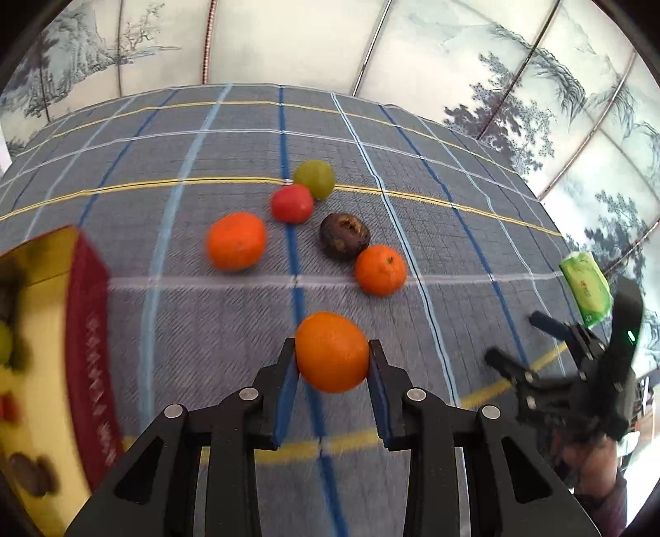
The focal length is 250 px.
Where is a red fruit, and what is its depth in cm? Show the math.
Location: (292, 204)
Opposite edges: (270, 204), (313, 204)
Apparent size = 313 - 270 = 43 px
True size ≈ 3.4 cm
Distance from the camera = focal length · true size / apparent size = 250 · 3.4 / 43 = 19.8 cm
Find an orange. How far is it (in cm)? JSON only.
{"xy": [331, 347], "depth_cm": 10.2}
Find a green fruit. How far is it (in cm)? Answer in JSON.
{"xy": [314, 174], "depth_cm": 20.0}
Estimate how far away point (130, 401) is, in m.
0.103
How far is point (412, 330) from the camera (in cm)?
18.1
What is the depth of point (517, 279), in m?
0.257
